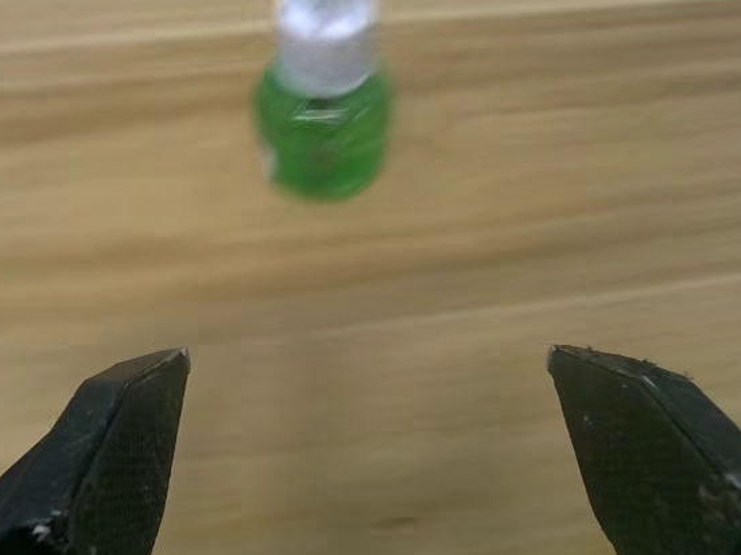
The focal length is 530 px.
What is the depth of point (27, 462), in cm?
6.2
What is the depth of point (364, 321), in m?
0.162
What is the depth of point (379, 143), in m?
0.172
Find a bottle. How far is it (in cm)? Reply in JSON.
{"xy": [325, 121], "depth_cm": 15.5}
